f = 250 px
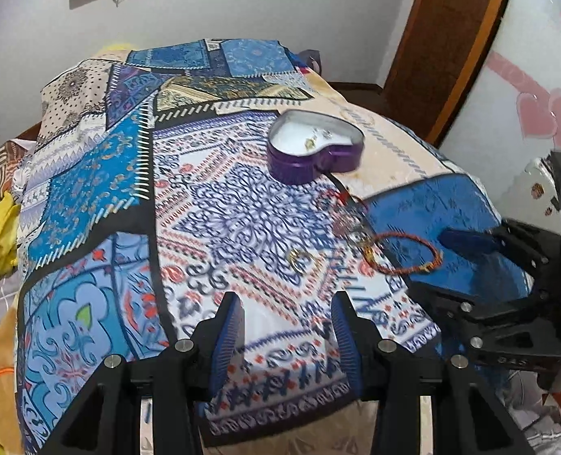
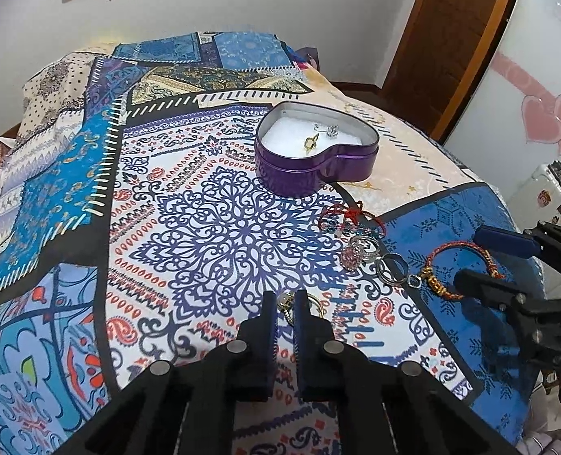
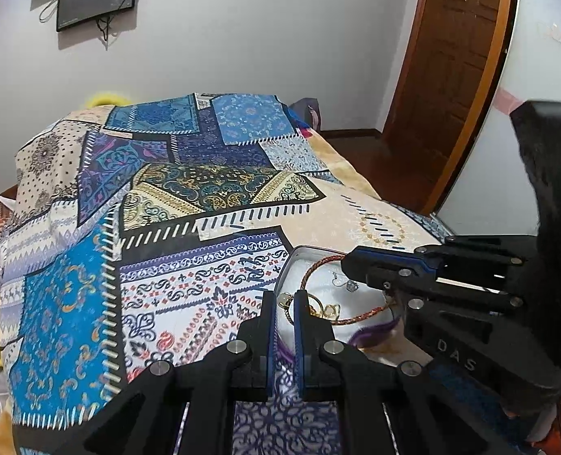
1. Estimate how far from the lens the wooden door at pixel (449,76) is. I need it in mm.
Roughly 1183 mm
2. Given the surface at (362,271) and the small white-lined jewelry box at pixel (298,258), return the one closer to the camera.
The surface at (362,271)
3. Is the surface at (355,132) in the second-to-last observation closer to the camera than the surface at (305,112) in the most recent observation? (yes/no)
Yes
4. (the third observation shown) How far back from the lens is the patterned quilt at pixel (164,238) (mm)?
Roughly 226 mm
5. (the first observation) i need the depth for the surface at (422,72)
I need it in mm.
Roughly 1404 mm
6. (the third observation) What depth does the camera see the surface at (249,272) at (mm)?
Roughly 219 mm
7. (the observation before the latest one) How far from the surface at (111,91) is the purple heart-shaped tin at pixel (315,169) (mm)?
Roughly 373 mm
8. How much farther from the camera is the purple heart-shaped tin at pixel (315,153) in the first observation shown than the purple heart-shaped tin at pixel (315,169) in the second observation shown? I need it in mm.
47 mm
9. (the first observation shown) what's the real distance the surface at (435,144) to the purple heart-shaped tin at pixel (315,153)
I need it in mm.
Roughly 1201 mm
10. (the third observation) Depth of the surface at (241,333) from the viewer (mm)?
Roughly 89 mm
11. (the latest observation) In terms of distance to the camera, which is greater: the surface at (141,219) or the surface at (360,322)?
The surface at (141,219)
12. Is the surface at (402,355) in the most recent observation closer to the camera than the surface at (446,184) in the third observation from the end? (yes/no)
Yes
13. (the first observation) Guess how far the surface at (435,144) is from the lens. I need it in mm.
Roughly 1061 mm
